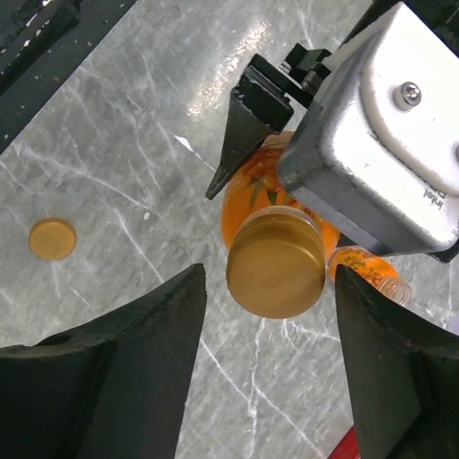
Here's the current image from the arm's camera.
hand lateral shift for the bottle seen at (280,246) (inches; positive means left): -0.2
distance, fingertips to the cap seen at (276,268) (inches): 0.3
